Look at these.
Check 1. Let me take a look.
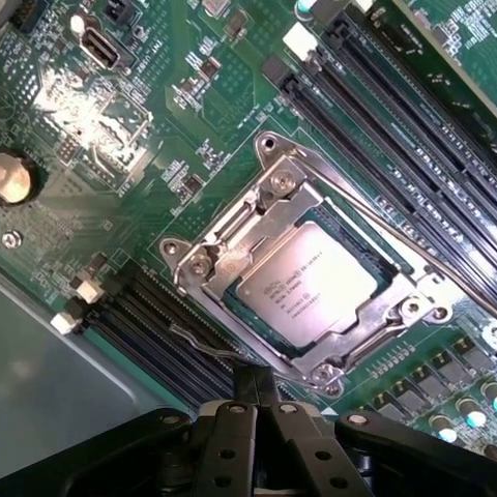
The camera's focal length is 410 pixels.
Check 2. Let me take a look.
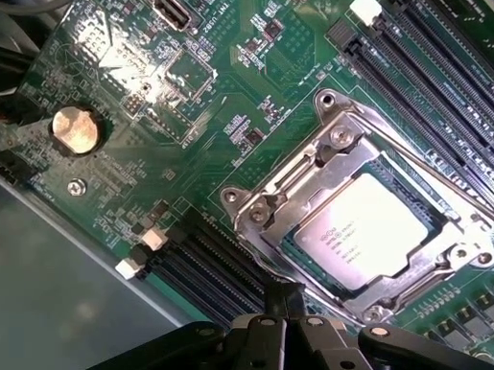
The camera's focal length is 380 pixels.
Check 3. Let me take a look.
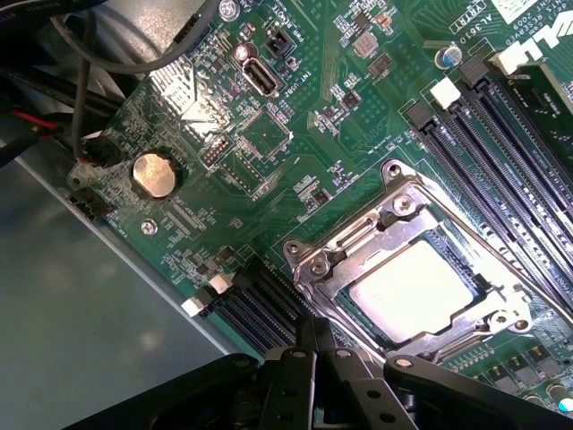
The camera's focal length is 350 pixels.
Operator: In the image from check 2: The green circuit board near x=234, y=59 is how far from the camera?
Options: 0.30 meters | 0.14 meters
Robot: 0.14 meters
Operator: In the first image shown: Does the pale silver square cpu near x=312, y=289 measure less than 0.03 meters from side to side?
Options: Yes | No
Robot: No
